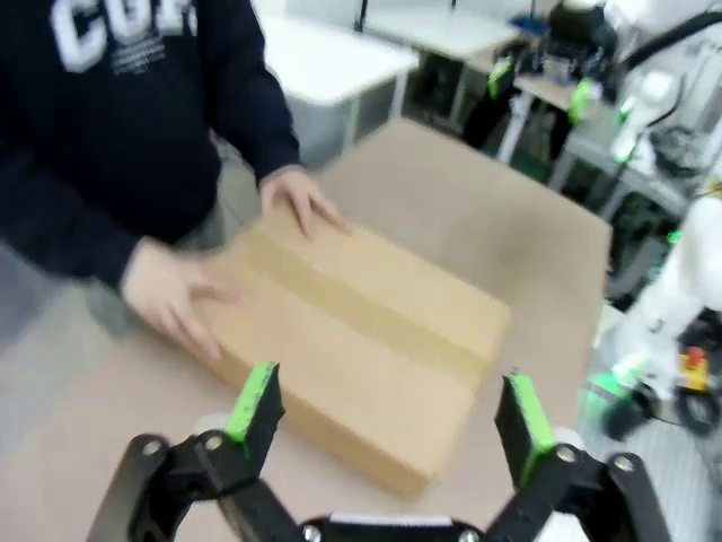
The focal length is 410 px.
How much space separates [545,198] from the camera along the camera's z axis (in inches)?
33.99

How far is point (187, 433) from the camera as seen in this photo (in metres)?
0.449

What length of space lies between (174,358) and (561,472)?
52.6cm

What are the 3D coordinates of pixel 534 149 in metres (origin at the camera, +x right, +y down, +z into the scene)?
(1.155, -0.852, 2.489)

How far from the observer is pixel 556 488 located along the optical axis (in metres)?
0.079

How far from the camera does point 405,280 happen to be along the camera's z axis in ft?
1.653

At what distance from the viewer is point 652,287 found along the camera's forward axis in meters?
0.645

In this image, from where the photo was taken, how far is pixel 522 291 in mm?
666

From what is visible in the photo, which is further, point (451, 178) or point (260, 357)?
point (451, 178)

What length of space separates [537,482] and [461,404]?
1.098 ft

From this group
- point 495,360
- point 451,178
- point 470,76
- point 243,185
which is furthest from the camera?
point 470,76

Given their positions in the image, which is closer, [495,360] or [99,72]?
[99,72]

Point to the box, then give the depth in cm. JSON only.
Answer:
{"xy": [361, 328], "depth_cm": 45.3}

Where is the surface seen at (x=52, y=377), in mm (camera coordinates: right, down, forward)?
(-1120, 365, 1150)

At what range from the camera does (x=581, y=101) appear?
32.0cm

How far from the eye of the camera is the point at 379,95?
2617 millimetres

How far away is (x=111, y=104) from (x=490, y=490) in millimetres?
678

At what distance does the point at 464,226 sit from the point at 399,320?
14.06 inches
